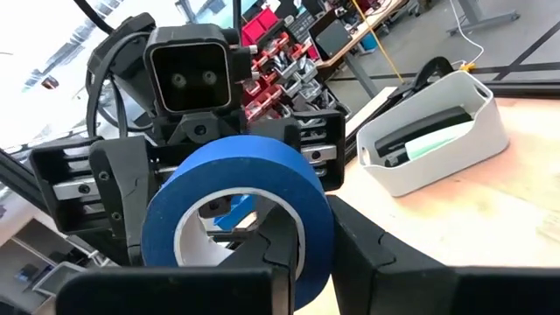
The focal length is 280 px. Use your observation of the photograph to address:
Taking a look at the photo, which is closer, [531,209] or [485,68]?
[531,209]

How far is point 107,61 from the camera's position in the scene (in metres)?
0.204

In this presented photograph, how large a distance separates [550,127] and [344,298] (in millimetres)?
434

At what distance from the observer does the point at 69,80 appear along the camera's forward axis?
3607 millimetres

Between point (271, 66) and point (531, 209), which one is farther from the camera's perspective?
point (271, 66)

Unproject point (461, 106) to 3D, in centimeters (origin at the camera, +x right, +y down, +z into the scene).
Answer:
(29.3, -8.6, 45.4)

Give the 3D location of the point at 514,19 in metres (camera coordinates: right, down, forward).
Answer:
(2.000, -1.191, 2.389)

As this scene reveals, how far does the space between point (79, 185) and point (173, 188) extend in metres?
0.119

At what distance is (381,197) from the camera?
0.482 meters

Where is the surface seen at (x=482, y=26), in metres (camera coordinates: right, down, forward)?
(1.943, -1.274, 2.688)

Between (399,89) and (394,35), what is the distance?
4475 mm

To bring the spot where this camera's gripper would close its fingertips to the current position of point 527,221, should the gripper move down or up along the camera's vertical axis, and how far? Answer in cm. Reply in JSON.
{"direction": "down", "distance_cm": 4.7}

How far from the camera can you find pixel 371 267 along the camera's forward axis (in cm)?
6.1

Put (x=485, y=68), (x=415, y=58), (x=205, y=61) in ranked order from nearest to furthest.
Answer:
1. (x=205, y=61)
2. (x=485, y=68)
3. (x=415, y=58)

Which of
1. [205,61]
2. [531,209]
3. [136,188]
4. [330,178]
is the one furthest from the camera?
[531,209]

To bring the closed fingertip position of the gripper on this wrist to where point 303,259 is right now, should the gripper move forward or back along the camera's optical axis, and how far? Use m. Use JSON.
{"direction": "back", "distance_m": 0.024}

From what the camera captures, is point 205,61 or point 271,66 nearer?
point 205,61

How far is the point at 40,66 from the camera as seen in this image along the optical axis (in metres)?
3.390

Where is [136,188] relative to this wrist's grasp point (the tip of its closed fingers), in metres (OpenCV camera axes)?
(-0.081, -0.004, 0.028)

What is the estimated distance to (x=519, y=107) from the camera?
16.36 inches

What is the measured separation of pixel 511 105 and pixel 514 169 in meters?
0.140

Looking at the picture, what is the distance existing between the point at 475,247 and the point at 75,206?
0.376 m

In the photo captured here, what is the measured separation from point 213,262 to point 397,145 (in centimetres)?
43.2

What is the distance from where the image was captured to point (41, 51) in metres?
3.329

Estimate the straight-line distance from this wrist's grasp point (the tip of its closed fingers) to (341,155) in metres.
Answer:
0.089

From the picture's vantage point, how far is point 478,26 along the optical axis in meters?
2.742

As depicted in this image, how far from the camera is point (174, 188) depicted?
80mm
